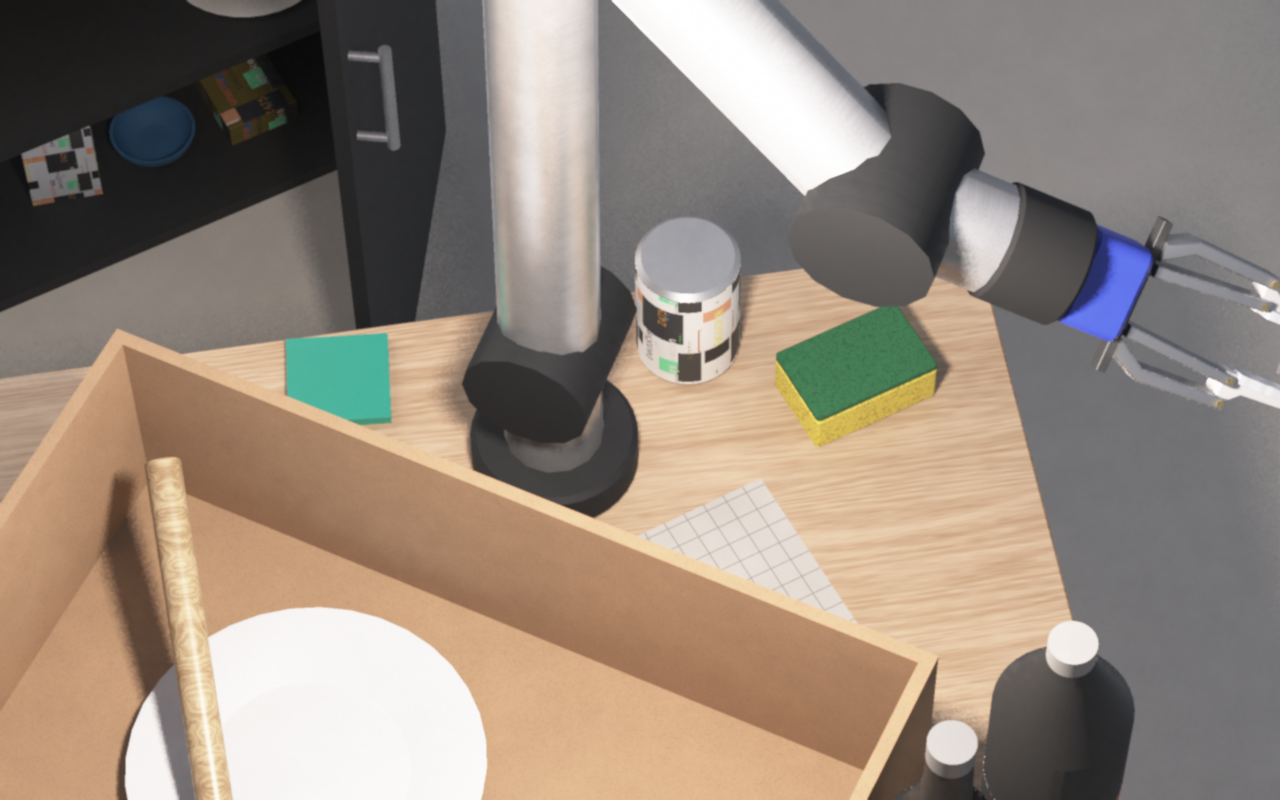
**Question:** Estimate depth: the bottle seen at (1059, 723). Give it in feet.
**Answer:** 8.0

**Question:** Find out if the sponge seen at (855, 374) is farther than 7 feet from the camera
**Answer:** Yes

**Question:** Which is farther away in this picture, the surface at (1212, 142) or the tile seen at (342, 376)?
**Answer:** surface at (1212, 142)

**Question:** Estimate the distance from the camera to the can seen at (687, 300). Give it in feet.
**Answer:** 9.2

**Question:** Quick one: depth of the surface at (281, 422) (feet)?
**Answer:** 8.9

